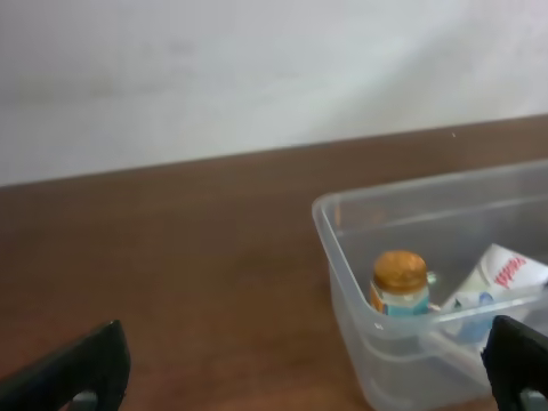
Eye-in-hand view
Say the depth of the point at (x=420, y=83). Roughly is fine. 23 inches.
Is the distance from the camera to the point at (x=506, y=268) greater than the distance to the point at (x=101, y=57)? Return a boolean. False
Tell me if the point at (x=42, y=285) is nearer to the camera than 6 inches. Return a boolean. False
Please tell me the depth of the point at (x=537, y=43) as seen from the camera. Roughly is fine. 22 inches.
How far away from the viewer does the point at (x=216, y=159) sit? Roughly is fine. 24 inches.
Give me the depth of the point at (x=73, y=291). Roughly is fine. 15 inches.
